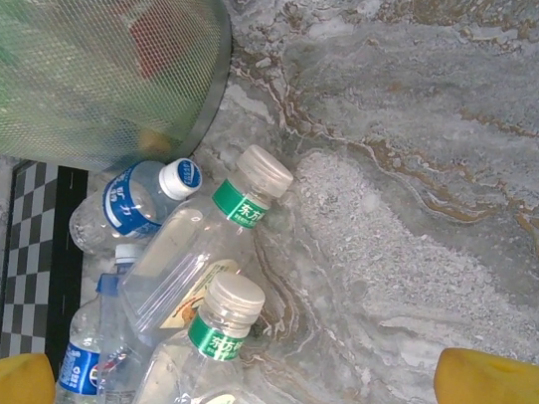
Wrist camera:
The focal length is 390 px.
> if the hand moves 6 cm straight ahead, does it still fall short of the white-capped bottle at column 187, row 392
Yes.
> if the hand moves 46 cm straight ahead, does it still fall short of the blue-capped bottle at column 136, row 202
No.
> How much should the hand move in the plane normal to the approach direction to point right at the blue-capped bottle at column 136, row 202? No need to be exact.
To center the blue-capped bottle at column 136, row 202 on the tool axis, the gripper moves 3 in to the left and 2 in down.
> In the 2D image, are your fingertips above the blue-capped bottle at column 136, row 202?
No.
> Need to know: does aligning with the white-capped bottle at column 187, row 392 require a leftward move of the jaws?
Yes.
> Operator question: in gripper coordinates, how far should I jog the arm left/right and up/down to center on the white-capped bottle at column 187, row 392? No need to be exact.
In the tool frame, pointing the fingers straight at the white-capped bottle at column 187, row 392 calls for a shift of 1 in to the left and 6 in down.
